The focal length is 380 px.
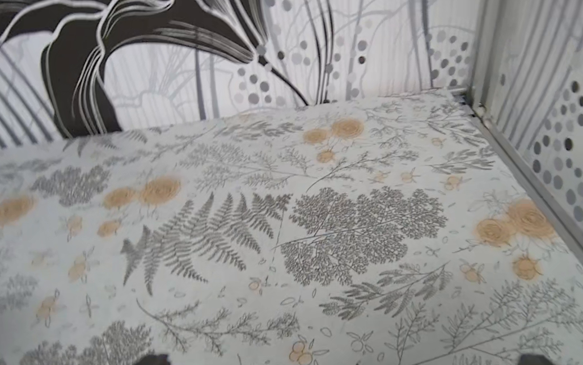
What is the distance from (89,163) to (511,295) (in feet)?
1.471

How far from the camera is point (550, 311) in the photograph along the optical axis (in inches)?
10.29

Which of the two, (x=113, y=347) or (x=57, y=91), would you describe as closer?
(x=113, y=347)

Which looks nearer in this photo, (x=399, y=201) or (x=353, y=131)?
(x=399, y=201)

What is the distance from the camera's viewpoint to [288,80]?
491 millimetres

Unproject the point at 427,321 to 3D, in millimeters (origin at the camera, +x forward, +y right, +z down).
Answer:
(273, 101, 94)

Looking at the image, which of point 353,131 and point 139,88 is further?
point 139,88

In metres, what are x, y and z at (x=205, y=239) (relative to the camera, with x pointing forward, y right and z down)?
(0.361, -0.074, 0.047)

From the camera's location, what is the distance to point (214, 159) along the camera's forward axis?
1.453 feet

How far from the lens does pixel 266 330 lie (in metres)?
0.290

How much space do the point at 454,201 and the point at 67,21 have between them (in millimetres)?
446

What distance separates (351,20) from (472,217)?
261mm

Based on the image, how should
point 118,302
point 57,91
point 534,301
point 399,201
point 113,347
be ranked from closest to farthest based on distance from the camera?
point 534,301 → point 113,347 → point 118,302 → point 399,201 → point 57,91

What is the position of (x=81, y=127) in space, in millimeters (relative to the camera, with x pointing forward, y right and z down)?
(514, -256, -66)

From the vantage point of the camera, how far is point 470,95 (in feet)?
1.625

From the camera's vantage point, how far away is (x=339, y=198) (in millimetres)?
374

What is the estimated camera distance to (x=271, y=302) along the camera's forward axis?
0.305 meters

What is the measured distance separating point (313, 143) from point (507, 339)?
26.7cm

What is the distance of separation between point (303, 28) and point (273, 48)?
0.043m

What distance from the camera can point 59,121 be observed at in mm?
508

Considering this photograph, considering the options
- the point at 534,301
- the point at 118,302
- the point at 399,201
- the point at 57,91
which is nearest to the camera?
the point at 534,301

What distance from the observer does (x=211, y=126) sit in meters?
0.491

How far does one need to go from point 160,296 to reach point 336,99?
0.309 meters
